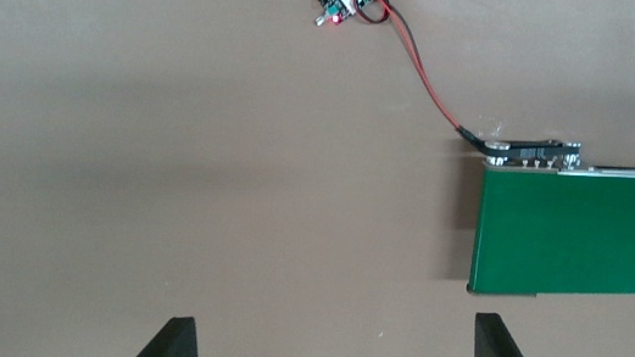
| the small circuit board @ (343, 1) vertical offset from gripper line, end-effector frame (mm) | 189 up |
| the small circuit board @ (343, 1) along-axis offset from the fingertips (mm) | 365 |
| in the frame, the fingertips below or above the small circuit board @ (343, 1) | below |
